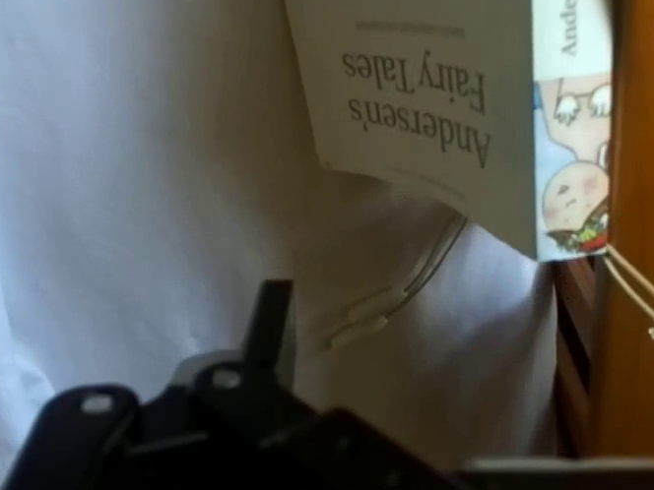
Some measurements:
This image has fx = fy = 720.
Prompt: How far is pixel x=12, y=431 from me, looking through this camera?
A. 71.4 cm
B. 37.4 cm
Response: B

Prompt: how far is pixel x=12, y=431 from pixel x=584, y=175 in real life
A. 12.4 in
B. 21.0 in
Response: A

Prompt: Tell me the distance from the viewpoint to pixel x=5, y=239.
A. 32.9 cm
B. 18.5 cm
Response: A

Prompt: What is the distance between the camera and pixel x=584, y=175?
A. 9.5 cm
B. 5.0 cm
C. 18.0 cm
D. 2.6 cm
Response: C

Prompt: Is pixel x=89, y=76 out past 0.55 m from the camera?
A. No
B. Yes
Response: A

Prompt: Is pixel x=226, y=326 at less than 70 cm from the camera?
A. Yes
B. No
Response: A

